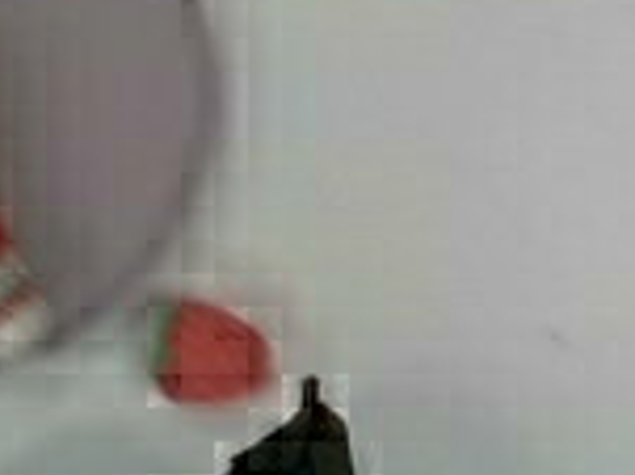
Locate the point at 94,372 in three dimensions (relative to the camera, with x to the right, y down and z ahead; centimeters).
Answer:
(-7.8, 4.7, 45.1)

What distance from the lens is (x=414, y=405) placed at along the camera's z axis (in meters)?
0.453

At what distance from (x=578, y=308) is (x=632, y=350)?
2.4 cm

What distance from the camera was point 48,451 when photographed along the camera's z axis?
0.450 metres

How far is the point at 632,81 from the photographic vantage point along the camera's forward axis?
460 mm

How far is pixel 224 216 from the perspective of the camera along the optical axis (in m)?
0.451

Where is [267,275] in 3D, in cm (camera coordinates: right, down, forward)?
(-1.8, 1.3, 45.3)

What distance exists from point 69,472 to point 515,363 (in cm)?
16.0

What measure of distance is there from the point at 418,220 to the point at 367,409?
0.225 ft

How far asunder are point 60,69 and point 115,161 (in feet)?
0.123

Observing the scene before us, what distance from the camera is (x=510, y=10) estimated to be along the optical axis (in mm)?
459

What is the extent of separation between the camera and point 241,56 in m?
0.453

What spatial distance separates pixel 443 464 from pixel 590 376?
0.060 meters

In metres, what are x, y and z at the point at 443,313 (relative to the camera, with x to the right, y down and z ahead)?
(0.044, 0.027, 0.455)

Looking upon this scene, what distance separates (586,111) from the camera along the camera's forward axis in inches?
18.09

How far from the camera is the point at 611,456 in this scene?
458mm

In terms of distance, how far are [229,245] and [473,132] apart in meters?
0.095

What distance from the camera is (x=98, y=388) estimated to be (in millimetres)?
451
